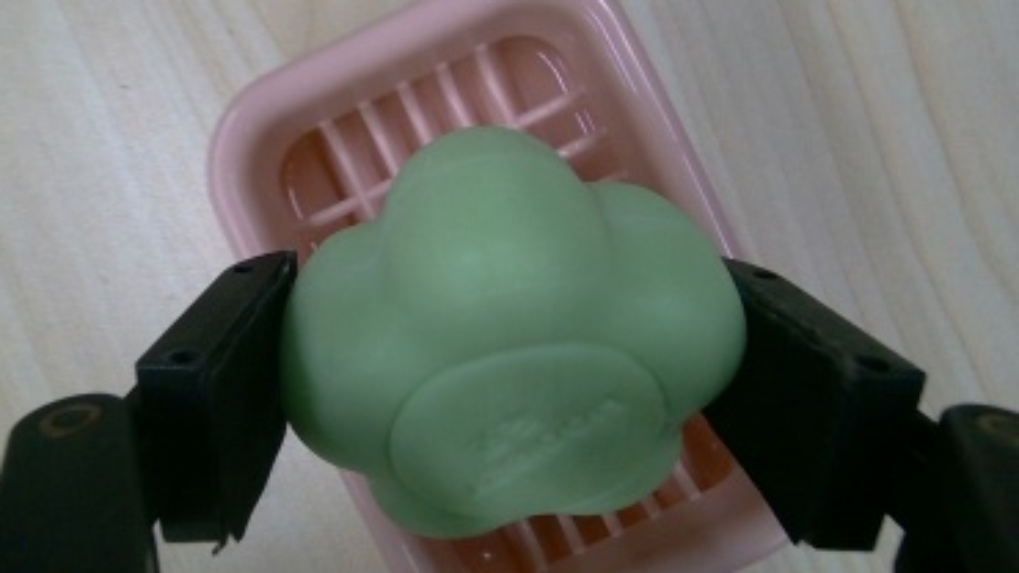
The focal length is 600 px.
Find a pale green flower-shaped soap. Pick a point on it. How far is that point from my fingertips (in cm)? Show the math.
Where the fingertips would meet: pixel (481, 279), depth ≈ 11.2 cm
Pale green flower-shaped soap: pixel (513, 320), depth ≈ 6.2 cm
Ahead = object depth - fingertip depth = 6.2 - 11.2 = -5.0 cm
Right of the fingertips ≈ -0.1 cm
Down from the fingertips ≈ 0.1 cm
Total distance = √(ahead² + right² + down²) = √((-5.0)² + (-0.1)² + 0.1²) = 5.0 cm
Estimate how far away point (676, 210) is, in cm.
7.9
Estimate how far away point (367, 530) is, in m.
0.131
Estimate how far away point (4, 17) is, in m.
0.144
